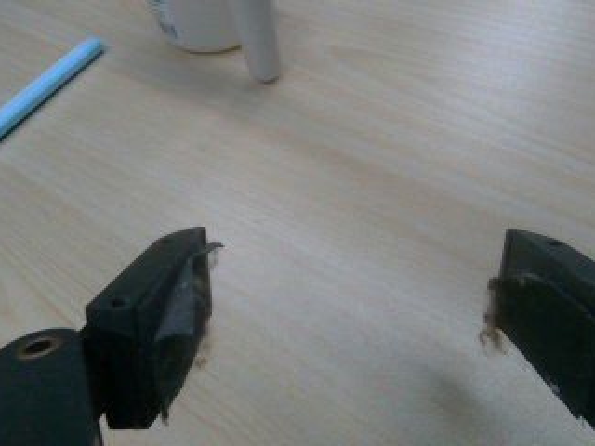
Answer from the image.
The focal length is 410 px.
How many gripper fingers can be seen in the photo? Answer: Two gripper fingers can be seen.
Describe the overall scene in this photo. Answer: A wrist or gripper camera looks down at a pale wood-grain surface, with dark gripper fingers at the lower left and right and frayed, dirty material on their inner sides. A thin light blue stick-like object lies at the upper left. Near the top are a white container, only partly in view, and a pale rod-like object with a rounded end.
the depth at the point at <508, 175>? Answer: about 0.161 metres
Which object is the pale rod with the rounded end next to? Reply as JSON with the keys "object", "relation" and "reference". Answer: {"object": "pale rod with rounded end", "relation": "next to", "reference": "white container"}
Which of the point at <361, 199> or the spot at <6, 116> is the shorter distance from the camera? Answer: the point at <361, 199>
Guess how far the point at <224, 238> is from the lens. Answer: about 0.165 metres
